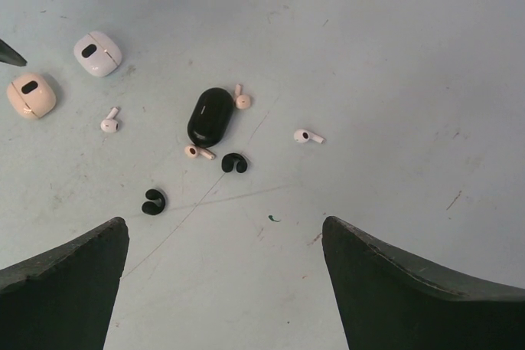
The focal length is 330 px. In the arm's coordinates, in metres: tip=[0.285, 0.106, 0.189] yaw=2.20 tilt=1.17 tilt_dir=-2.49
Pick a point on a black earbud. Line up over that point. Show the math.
Black earbud: pixel (234, 157)
Going straight down, the gripper lands at: (237, 254)
Gap right in the image ≈ -0.001 m
Gap up in the image ≈ 0.099 m
Image right, in the arm's axes = (cos(yaw), sin(yaw)) = (cos(2.20), sin(2.20)) = (-0.589, 0.808)
Image up, in the arm's axes = (-sin(yaw), cos(yaw)) = (-0.808, -0.589)
Move = gap right · image right + gap up · image up = -0.001 · (-0.589, 0.808) + 0.099 · (-0.808, -0.589) = (-0.079, -0.059) m
Target = tip + move = (0.285, 0.106) + (-0.079, -0.059) = (0.206, 0.047) m
Distance to move = √((-0.079)² + (-0.059)²) = 0.099 m
Lined up already (within 0.02 m)? 0.099 ≥ 0.02, so no
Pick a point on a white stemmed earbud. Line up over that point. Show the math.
White stemmed earbud: pixel (110, 124)
Going straight down, the gripper lands at: (237, 254)
Gap right in the image ≈ -0.135 m
Gap up in the image ≈ 0.139 m
Image right, in the arm's axes = (cos(yaw), sin(yaw)) = (cos(2.20), sin(2.20)) = (-0.589, 0.808)
Image up, in the arm's axes = (-sin(yaw), cos(yaw)) = (-0.808, -0.589)
Move = gap right · image right + gap up · image up = -0.135 · (-0.589, 0.808) + 0.139 · (-0.808, -0.589) = (-0.033, -0.191) m
Target = tip + move = (0.285, 0.106) + (-0.033, -0.191) = (0.252, -0.085) m
Distance to move = √((-0.033)² + (-0.191)²) = 0.194 m
Lined up already (within 0.02 m)? 0.194 ≥ 0.02, so no
